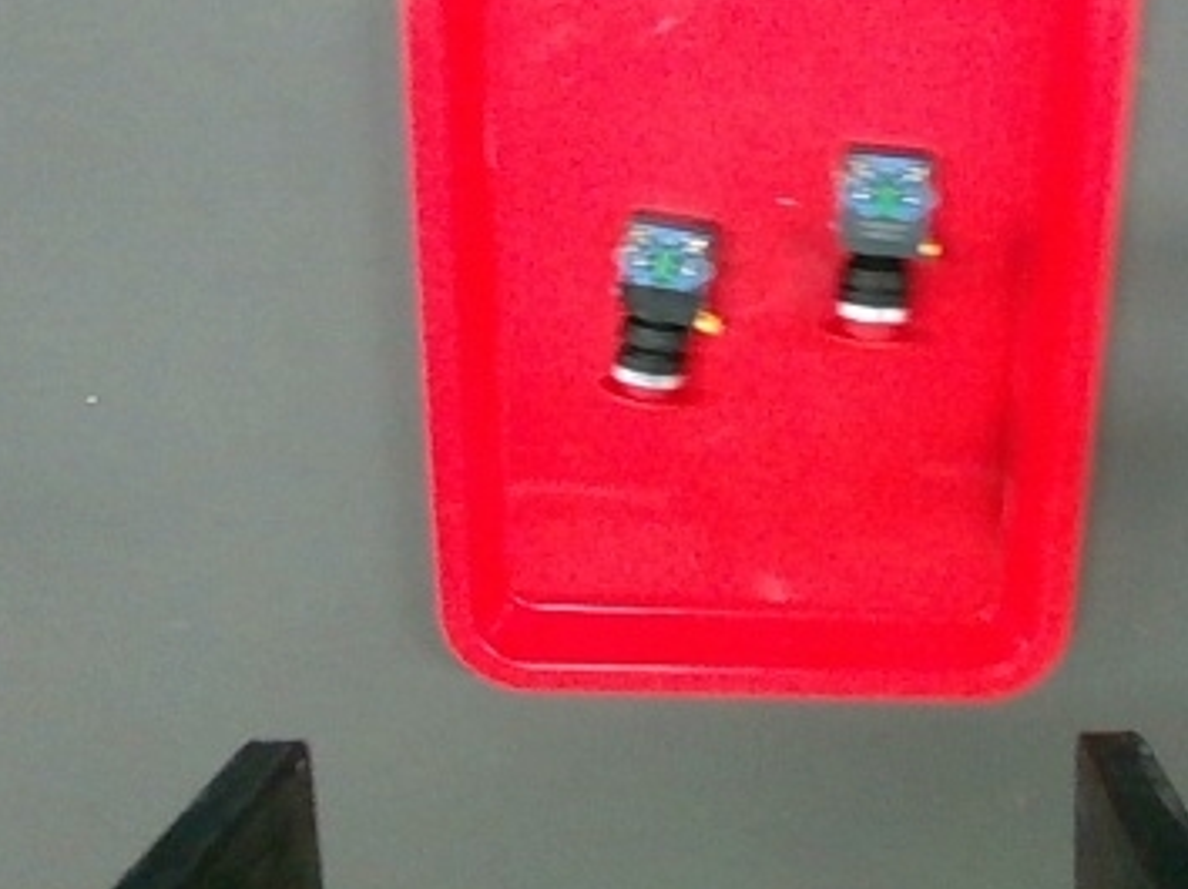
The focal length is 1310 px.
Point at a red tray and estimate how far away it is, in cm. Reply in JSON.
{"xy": [844, 518], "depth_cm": 55.5}
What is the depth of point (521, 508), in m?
0.552
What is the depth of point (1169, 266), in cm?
52.7
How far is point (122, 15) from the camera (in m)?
0.491
